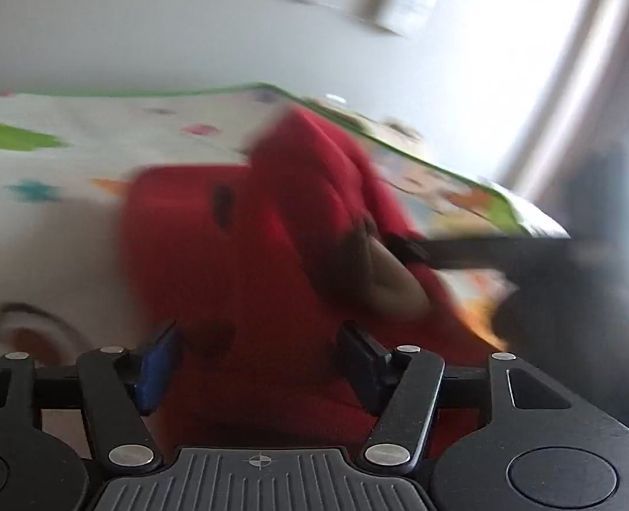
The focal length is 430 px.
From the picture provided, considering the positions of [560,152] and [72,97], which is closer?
[72,97]

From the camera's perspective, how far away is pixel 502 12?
1.258 m

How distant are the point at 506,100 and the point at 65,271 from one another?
1.722 metres

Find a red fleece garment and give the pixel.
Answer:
(258, 236)

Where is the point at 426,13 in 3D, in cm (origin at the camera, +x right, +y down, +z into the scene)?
(35.3, -70.2, 110.9)

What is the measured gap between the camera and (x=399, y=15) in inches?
41.35

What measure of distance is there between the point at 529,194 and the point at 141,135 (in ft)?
6.397

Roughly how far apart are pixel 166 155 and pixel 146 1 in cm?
40.6

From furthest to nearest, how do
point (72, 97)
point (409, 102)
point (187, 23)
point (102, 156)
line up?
point (409, 102), point (187, 23), point (72, 97), point (102, 156)

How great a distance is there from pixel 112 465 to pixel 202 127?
30.48 inches

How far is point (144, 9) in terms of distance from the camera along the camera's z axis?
73.8cm

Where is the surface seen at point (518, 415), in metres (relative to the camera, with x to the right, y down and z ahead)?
(0.039, 0.031, 0.072)

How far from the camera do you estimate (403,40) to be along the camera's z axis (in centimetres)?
113.6

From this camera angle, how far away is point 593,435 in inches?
2.46

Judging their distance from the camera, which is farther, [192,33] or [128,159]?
[192,33]

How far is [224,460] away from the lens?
62mm

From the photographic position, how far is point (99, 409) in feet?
0.228

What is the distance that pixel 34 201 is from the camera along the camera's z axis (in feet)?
0.974
